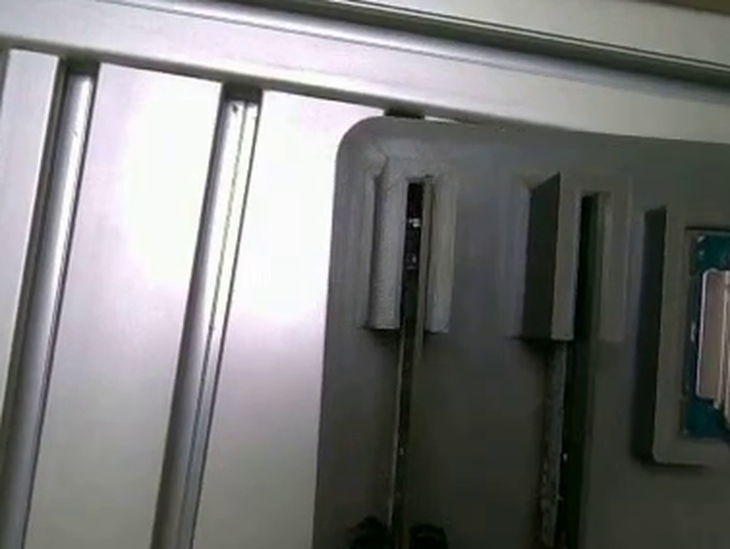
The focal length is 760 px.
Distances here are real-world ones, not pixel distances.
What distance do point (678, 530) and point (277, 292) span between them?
10.7 centimetres

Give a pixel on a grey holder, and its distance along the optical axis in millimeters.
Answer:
(477, 472), 168 millimeters

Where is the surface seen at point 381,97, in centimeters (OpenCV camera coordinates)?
(0.4, -4.2, 18.5)

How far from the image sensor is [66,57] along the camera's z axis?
18.2cm

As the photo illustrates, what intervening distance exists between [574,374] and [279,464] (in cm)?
7.0

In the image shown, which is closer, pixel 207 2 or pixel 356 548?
pixel 356 548

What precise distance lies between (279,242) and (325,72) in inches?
1.66

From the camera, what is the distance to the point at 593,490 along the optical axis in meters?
0.170

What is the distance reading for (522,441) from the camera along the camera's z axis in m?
0.170

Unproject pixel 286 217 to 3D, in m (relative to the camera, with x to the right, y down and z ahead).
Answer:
(-0.019, -0.013, 0.182)

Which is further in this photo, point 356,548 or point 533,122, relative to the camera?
point 533,122

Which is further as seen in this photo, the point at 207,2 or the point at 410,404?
the point at 207,2

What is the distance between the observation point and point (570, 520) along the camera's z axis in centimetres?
15.4

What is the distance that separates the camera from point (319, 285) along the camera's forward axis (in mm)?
179

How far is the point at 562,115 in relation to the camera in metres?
0.189

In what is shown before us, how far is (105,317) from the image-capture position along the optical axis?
0.582ft

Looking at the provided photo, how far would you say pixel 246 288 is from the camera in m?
0.180

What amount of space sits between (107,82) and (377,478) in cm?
11.2
